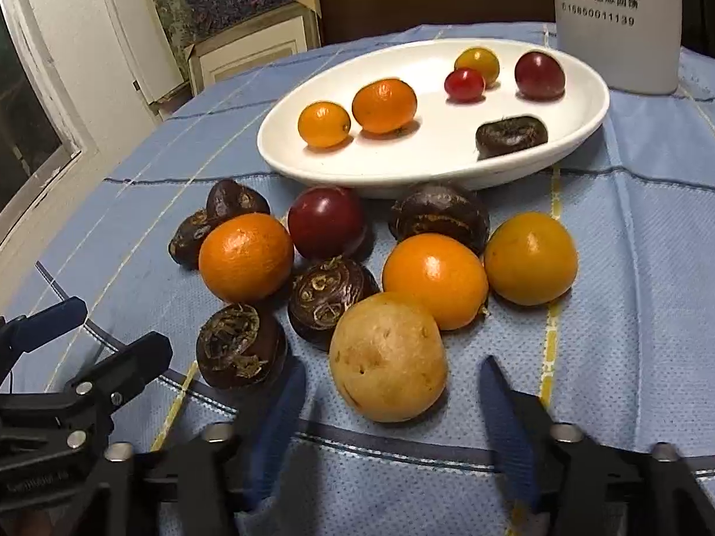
farther of the white oval plate near <438, 150> and the tan round fruit near <386, 347> ... white oval plate
the tan round fruit near <386, 347>_width (centimetres) ... 3.6
Distance (the white oval plate near <438, 150>, the tan round fruit near <386, 347>) (centimetres) ... 15.7
